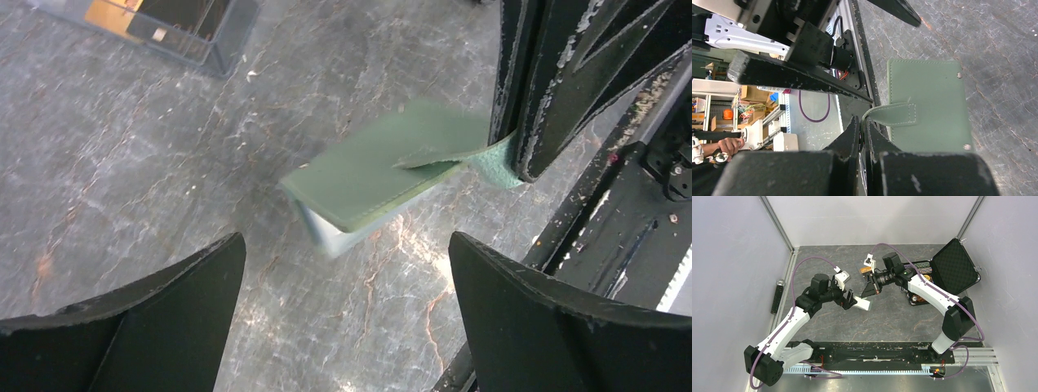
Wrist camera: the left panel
> Which way, and how far, should the hand shift sideways to be centered on the holder at (367, 171), in m? Tell me briefly.
Something like 0.010m to the right.
> If we only count the gripper's forward direction, how far is the holder at (367, 171) from the fingertips, in m? Tell me briefly.
Something like 0.033m.
